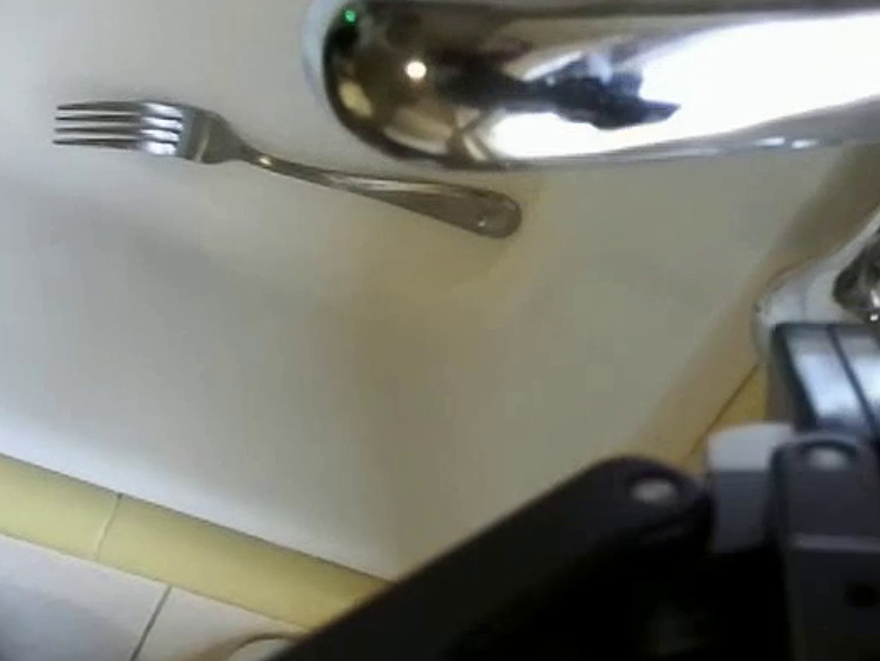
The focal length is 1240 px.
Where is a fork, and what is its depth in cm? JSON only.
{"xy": [162, 128], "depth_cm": 56.7}
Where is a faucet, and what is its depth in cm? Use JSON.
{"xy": [477, 73], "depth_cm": 17.2}
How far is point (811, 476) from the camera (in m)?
0.12
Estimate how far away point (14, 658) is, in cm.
50.6
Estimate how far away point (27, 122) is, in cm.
55.9
